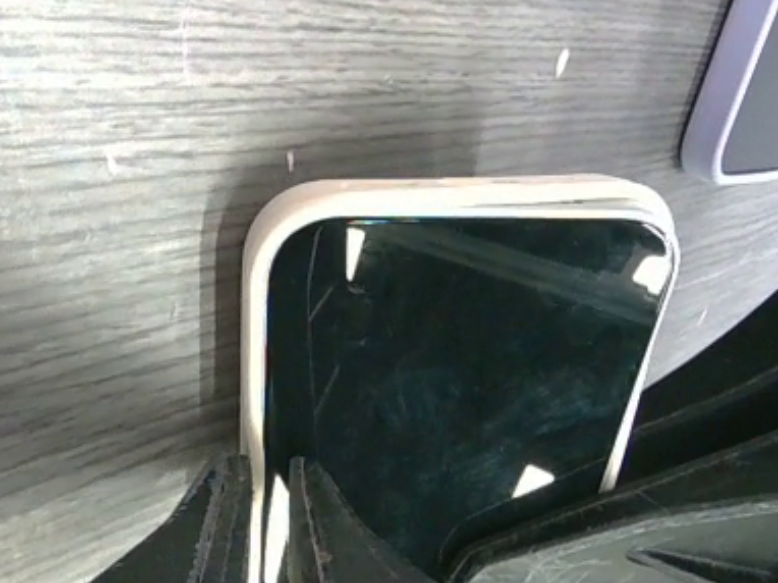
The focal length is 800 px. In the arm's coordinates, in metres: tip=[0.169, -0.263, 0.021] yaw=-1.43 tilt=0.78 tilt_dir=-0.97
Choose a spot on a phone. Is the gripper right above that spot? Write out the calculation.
Phone: pixel (447, 339)
Where the gripper would land: (228, 447)
Error right in the picture: about 0.025 m
Error up in the picture: about 0.027 m
Picture right, in the arm's axes = (cos(yaw), sin(yaw)) = (cos(-1.43), sin(-1.43)) = (0.140, -0.990)
Picture up, in the arm's axes = (-sin(yaw), cos(yaw)) = (0.990, 0.140)
Move = error right * picture right + error up * picture up = 0.025 * (0.140, -0.990) + 0.027 * (0.990, 0.140) = (0.030, -0.021) m
Target = tip + move = (0.169, -0.263) + (0.030, -0.021) = (0.199, -0.284) m
Length of the move = sqrt(0.030^2 + (-0.021)^2) = 0.037 m
Lined up (within 0.02 m)? 0.037 >= 0.02, so no
